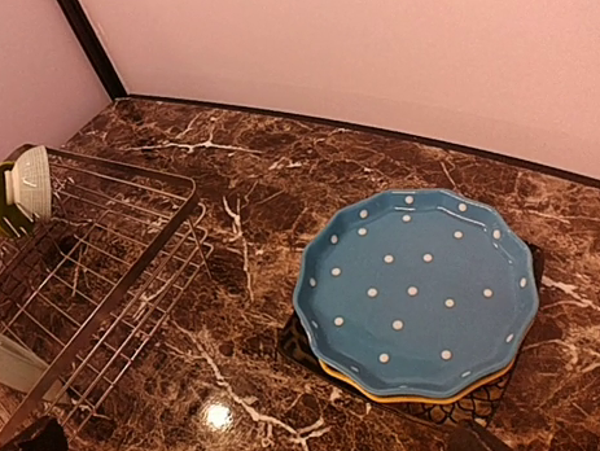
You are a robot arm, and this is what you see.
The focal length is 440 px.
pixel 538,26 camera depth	375 millimetres
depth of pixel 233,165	593 millimetres
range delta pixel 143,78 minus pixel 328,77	248 millimetres
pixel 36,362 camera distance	324 millimetres
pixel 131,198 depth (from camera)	601 millimetres
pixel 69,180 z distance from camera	685 millimetres
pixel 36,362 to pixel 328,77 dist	492 millimetres
